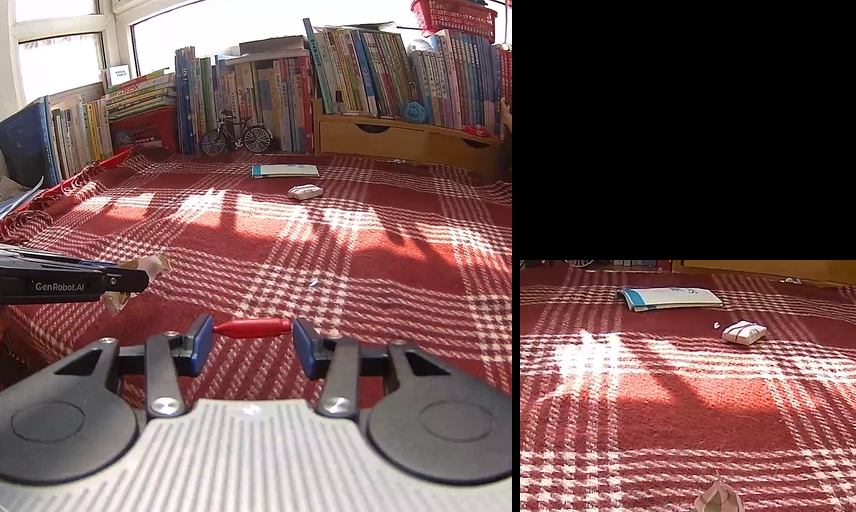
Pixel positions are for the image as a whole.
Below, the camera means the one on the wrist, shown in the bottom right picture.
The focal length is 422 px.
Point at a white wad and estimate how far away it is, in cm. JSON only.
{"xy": [744, 332], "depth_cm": 39.0}
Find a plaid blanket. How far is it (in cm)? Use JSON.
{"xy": [611, 438], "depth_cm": 25.7}
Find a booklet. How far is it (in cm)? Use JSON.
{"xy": [668, 297], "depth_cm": 45.7}
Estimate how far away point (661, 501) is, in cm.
22.1
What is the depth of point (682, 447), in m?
0.260
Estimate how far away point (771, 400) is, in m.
0.323
